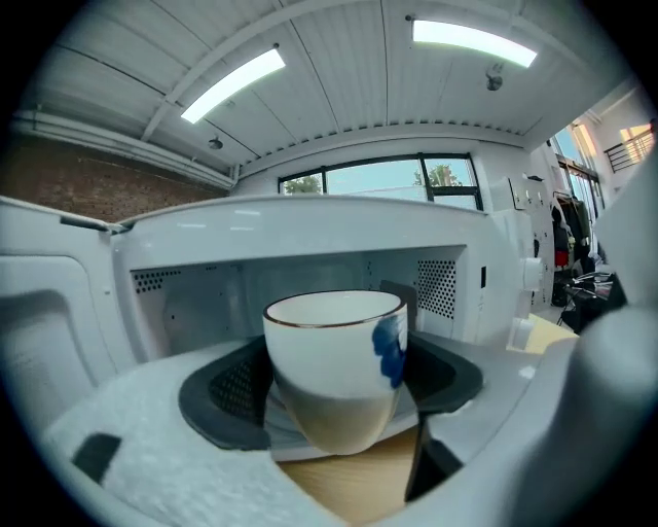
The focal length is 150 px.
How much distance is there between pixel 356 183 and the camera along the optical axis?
2.393 m

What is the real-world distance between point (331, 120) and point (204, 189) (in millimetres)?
2491

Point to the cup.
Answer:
(334, 370)

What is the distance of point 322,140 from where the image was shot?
2104 mm

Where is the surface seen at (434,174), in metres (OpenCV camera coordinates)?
(1.685, -1.435, 2.054)

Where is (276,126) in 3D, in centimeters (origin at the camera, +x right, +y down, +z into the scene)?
(-77.9, -194.5, 172.1)

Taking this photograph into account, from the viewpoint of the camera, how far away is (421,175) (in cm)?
211.8

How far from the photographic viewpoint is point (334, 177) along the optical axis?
8.108 feet

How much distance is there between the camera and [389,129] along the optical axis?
182.5cm

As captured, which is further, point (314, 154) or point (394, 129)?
point (314, 154)

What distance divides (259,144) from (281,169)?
57.7 cm

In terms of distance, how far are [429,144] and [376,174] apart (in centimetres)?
99.3

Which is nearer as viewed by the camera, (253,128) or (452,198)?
(253,128)

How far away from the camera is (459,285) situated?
135 mm

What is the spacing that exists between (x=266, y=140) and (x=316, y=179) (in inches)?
41.38

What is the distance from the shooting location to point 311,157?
7.623 feet

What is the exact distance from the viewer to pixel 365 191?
2.365m
